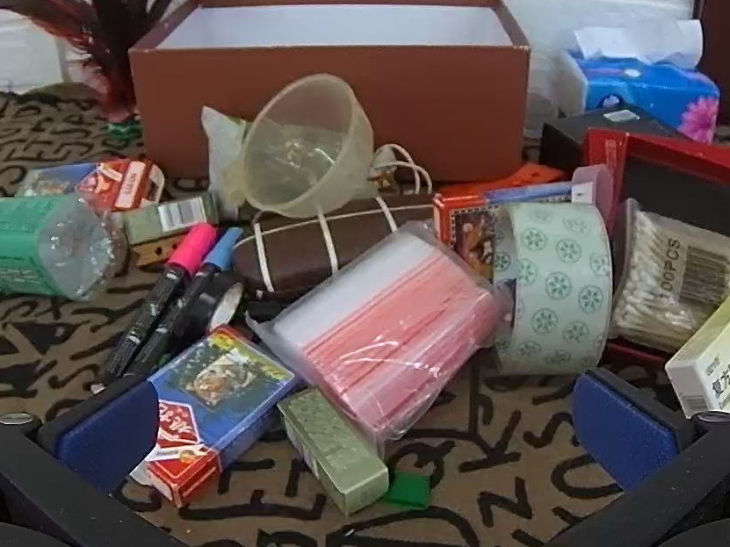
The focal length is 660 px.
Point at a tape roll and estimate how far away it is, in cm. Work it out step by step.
Pixel: (553, 248)
Edges: (553, 205), (553, 373)
Size in pixels = 373 - 205 = 168 px
True size: about 8.2 cm
Distance = focal length * true size / size in pixels = 660 * 8.2 / 168 = 32.2 cm
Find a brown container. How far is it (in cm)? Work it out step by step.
Pixel: (446, 94)
Edges: (133, 80), (527, 85)
Size in pixels = sqrt((527 - 133)^2 + (85 - 80)^2) = 394 px
True size: about 28.2 cm
Distance = focal length * true size / size in pixels = 660 * 28.2 / 394 = 47.2 cm
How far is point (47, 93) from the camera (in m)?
0.627
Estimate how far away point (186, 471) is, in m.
0.268
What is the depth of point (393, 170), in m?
0.459
